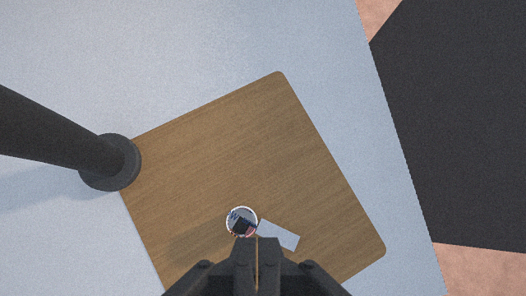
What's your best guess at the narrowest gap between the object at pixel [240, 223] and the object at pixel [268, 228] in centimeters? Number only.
0.5
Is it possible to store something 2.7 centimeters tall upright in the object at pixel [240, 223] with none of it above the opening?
yes
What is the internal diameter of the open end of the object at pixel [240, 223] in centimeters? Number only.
4.0
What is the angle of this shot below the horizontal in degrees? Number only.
76
